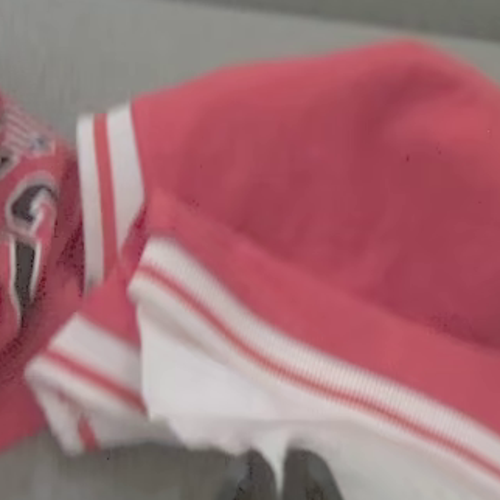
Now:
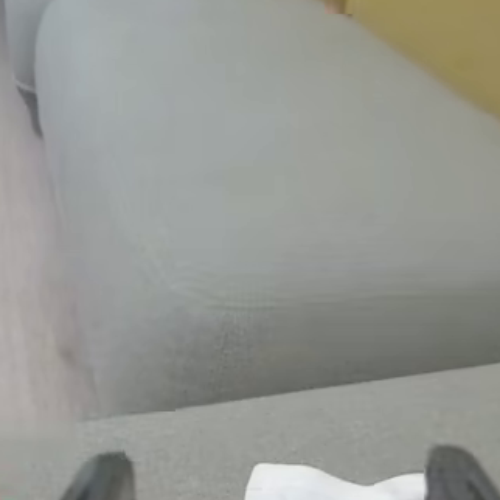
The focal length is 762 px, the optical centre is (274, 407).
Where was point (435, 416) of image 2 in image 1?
[479, 56]
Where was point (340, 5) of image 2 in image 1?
out of view
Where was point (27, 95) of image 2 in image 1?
out of view
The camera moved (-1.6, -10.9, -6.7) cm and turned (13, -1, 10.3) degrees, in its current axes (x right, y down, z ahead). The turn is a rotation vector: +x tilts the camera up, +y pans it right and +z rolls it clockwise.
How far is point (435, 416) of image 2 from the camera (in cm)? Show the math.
Same point in image 1: (479, 56)
Lens distortion: small
With the camera's turn undone = (479, 56) rotated by (-13, 1, -10.3) degrees = (430, 218)
Disparity in y = 218 - 416 = -198 px
Pixels from centre = 218 - 407 = -189 px
Depth = (focal length * move down - pixels from centre * move ahead) / disparity = (762 * (-10.9) - (-189) * (-6.7)) / (-198) = (-8305.8 - 1266.3) / (-198) = -9572.1 / (-198) = 48.3 cm
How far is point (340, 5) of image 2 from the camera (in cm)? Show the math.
Same point in image 1: out of view, so can't triangulate
Depth ~ 156.6 cm
